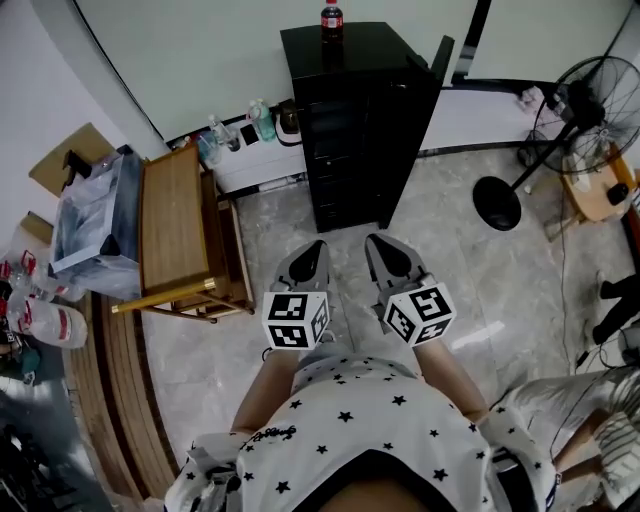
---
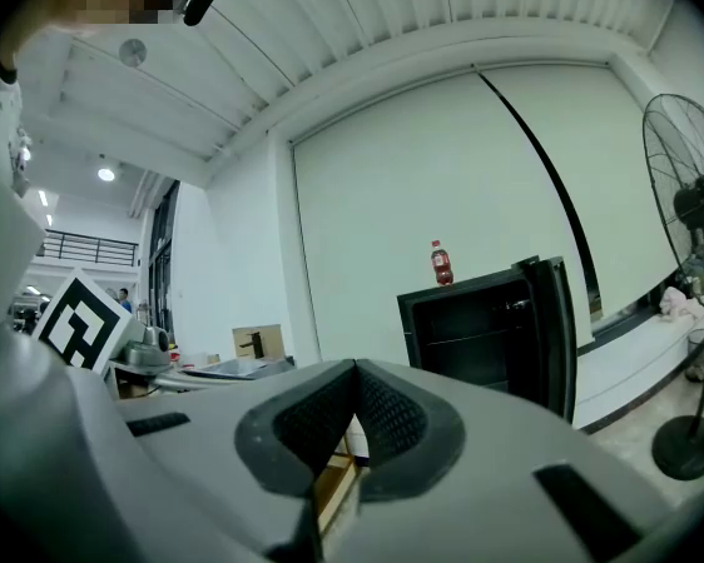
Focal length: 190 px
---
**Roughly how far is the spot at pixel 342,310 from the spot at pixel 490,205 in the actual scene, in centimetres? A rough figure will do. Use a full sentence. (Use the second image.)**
The spot at pixel 342,310 and the spot at pixel 490,205 sit about 111 centimetres from each other.

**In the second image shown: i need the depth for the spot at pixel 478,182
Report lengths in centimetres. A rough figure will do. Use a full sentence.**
The camera is separated from the spot at pixel 478,182 by 90 centimetres.

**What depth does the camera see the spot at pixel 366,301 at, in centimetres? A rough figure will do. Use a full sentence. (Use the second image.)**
The spot at pixel 366,301 sits 119 centimetres from the camera.

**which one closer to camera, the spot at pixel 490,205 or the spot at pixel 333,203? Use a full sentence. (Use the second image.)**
Looking at the spot at pixel 490,205 and the spot at pixel 333,203, what sits nearer the lens is the spot at pixel 490,205.

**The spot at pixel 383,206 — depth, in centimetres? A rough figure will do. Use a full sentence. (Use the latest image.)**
In camera coordinates, the spot at pixel 383,206 has a depth of 115 centimetres.

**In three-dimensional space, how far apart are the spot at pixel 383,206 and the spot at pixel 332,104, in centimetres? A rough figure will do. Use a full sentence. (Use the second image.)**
A string stretched from the spot at pixel 383,206 to the spot at pixel 332,104 would measure 113 centimetres.

